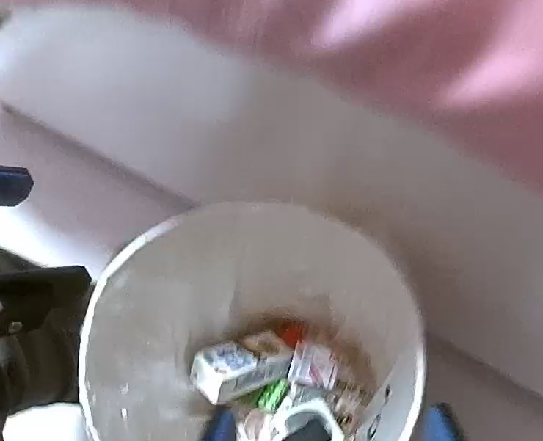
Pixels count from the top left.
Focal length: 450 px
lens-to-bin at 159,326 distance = 40.2 cm
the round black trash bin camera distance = not found
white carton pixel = 237,368
